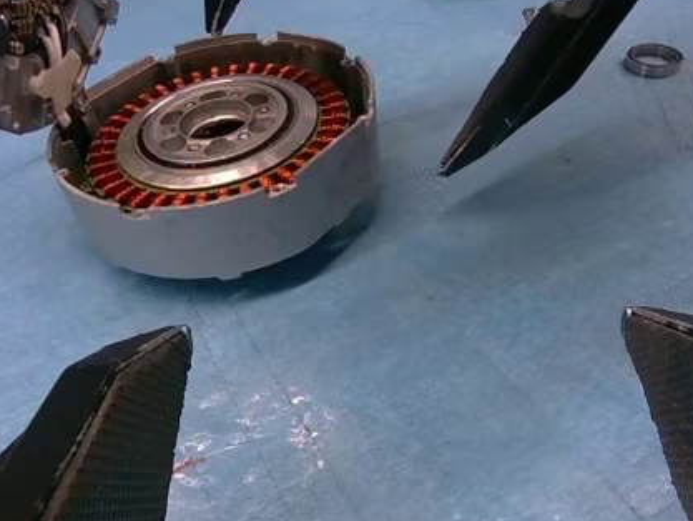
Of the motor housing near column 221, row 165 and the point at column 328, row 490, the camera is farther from the motor housing near column 221, row 165.
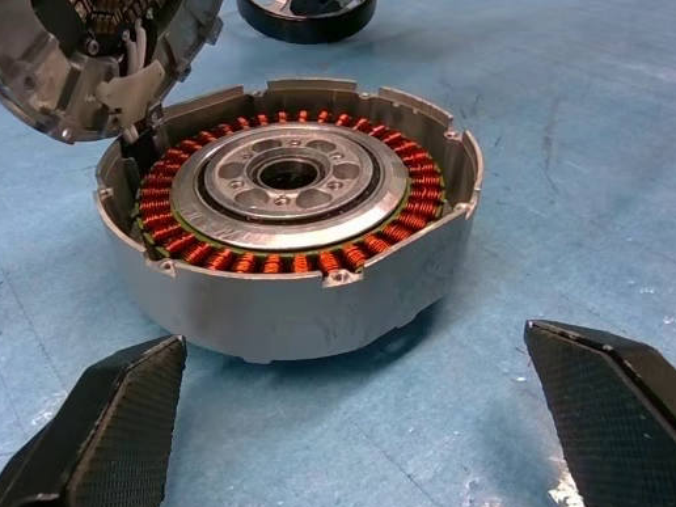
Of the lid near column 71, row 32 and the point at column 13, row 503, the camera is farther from the lid near column 71, row 32.
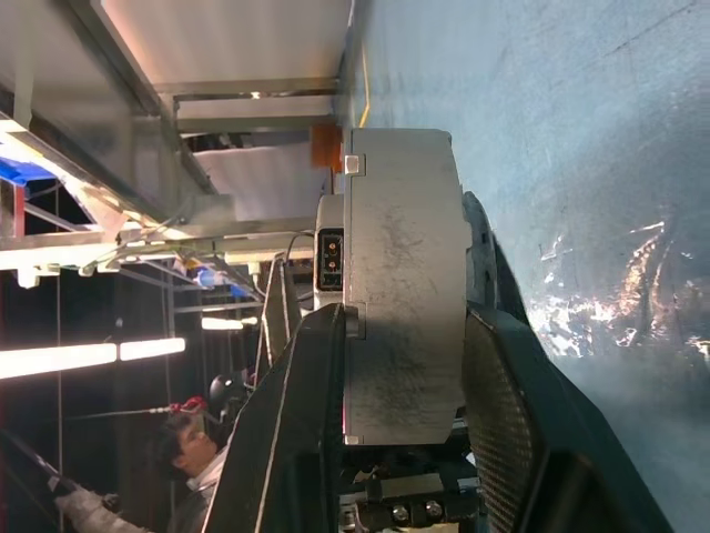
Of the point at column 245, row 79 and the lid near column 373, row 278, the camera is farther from the point at column 245, row 79.
